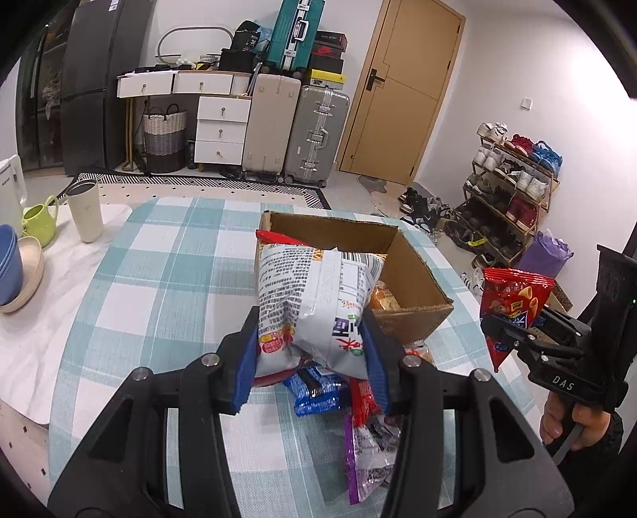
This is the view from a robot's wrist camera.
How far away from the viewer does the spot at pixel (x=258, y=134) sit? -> I'd say 166.6 centimetres.
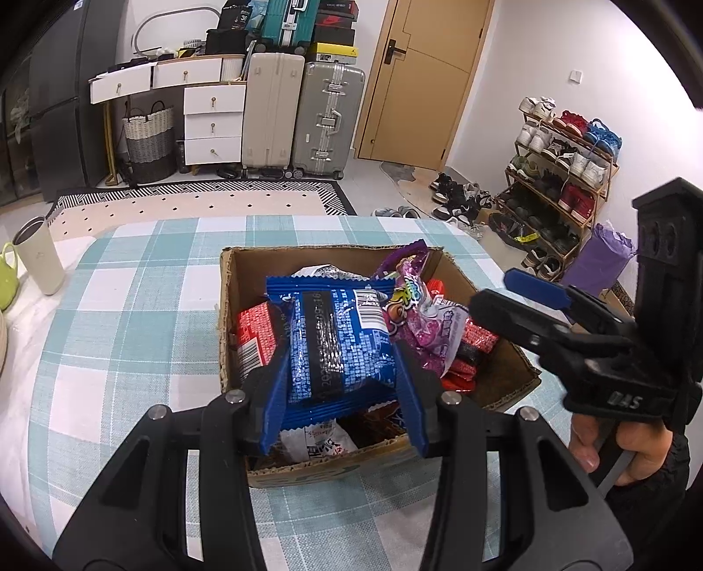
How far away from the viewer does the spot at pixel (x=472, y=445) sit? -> I'd say 4.7 centimetres.
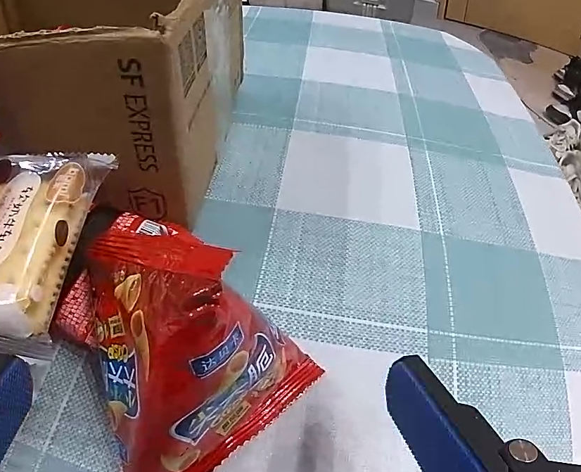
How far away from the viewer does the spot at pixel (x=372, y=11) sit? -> I'd say 167.0 centimetres.
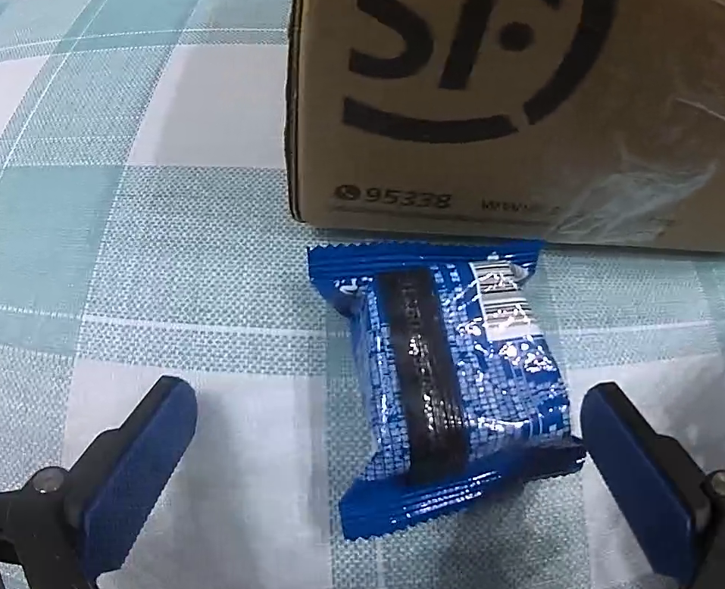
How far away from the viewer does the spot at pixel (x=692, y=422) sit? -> I'd say 12.7 centimetres.
